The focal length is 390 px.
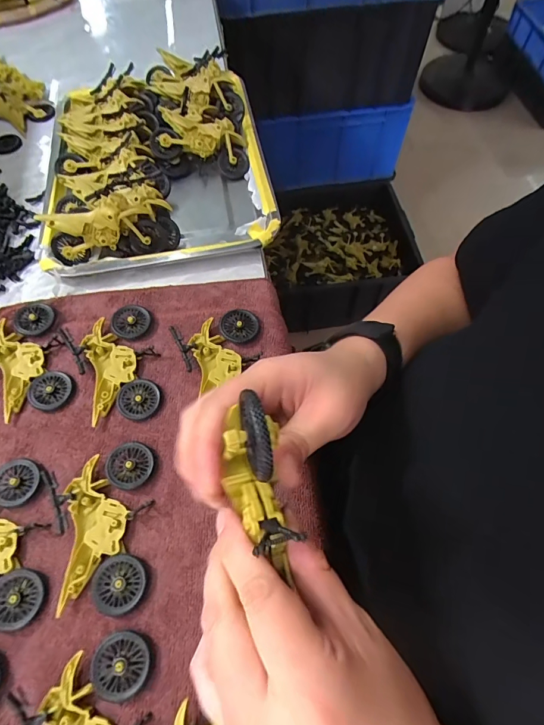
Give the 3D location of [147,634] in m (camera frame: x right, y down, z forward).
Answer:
(-0.086, 0.187, 0.263)

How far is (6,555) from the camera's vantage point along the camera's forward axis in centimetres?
28.4

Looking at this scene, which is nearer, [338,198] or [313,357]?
[313,357]

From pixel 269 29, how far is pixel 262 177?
61.3 centimetres

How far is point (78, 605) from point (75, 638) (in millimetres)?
20

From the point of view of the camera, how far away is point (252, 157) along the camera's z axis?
485 mm

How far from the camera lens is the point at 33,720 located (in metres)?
0.233

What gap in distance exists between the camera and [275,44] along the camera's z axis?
871mm

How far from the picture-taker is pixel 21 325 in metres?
0.379

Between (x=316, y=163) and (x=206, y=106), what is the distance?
81.8 centimetres

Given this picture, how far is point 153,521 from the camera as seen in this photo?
299 mm

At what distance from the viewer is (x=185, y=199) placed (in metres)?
0.472

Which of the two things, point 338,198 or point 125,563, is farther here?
point 338,198

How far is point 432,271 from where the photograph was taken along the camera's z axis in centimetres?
33.8

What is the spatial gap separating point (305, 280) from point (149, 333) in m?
0.826

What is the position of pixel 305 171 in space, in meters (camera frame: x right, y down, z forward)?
(0.109, -0.613, 1.248)

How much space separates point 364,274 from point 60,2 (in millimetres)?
877

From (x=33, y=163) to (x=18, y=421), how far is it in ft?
1.218

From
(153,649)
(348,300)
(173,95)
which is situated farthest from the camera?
(348,300)

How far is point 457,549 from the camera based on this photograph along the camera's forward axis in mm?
189

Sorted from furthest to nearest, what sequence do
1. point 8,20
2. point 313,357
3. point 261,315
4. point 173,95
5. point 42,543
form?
1. point 8,20
2. point 173,95
3. point 261,315
4. point 42,543
5. point 313,357

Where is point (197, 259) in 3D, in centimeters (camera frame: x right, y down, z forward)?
(-7.9, -10.9, 41.2)

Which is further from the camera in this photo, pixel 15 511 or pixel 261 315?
pixel 261 315
